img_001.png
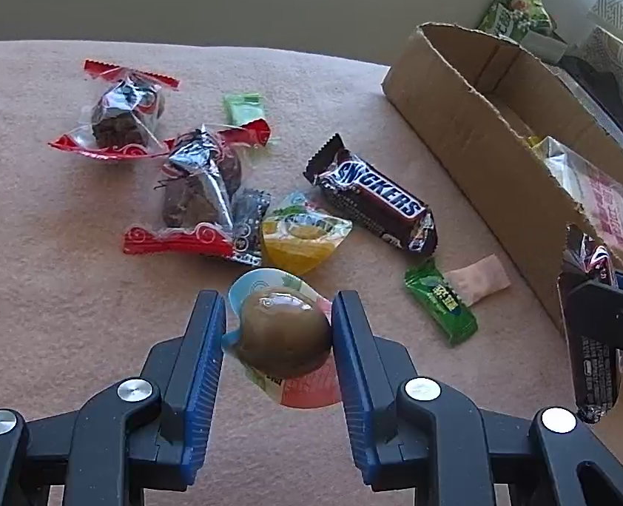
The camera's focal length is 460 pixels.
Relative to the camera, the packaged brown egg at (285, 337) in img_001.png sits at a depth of 115 mm.
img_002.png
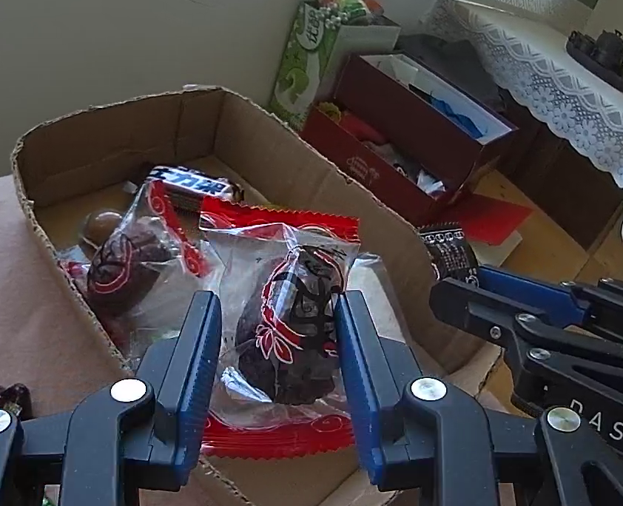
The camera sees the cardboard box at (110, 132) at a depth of 269 mm.
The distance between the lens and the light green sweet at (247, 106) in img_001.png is 261 mm.
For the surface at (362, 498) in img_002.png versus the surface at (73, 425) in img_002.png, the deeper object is the surface at (362, 498) in img_002.png.
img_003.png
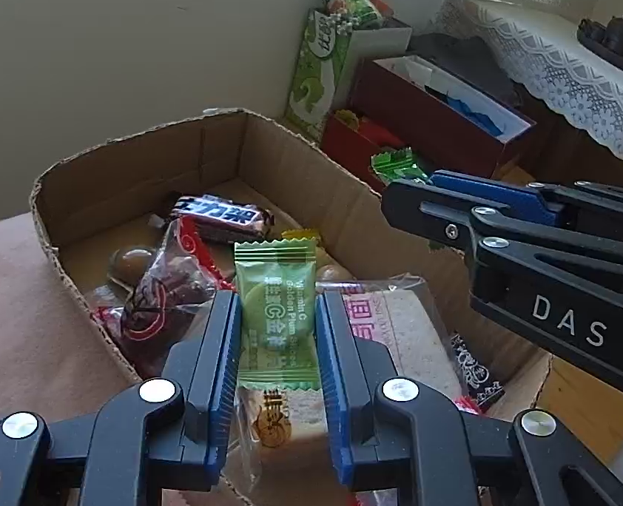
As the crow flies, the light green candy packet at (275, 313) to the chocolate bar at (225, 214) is 168 mm.
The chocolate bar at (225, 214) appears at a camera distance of 279 mm.
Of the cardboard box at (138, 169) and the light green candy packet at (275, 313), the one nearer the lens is the light green candy packet.
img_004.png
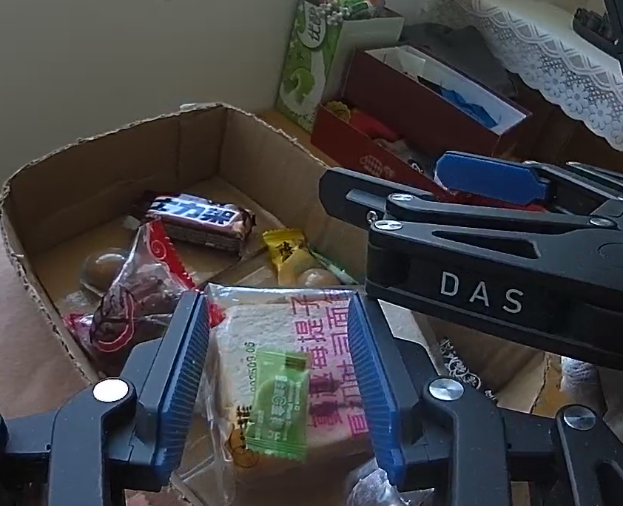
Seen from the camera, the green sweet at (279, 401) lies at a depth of 175 mm.
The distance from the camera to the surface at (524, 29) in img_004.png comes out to 869 mm.
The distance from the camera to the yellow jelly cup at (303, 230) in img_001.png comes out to 208 mm.
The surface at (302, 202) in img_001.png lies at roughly 223 mm from the camera.
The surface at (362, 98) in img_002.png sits 809 mm from the camera.
